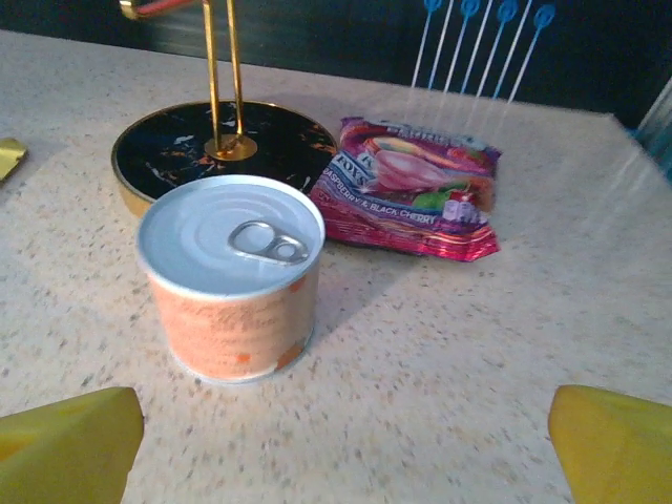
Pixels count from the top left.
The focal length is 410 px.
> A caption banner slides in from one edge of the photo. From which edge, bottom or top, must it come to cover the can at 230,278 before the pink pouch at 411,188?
Bottom
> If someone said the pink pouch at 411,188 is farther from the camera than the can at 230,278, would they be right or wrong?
Right
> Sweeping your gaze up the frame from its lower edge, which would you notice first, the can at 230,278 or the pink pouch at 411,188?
The can
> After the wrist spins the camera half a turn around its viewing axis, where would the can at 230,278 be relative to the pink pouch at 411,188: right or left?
Right
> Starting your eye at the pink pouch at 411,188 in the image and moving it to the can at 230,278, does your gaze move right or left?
Left
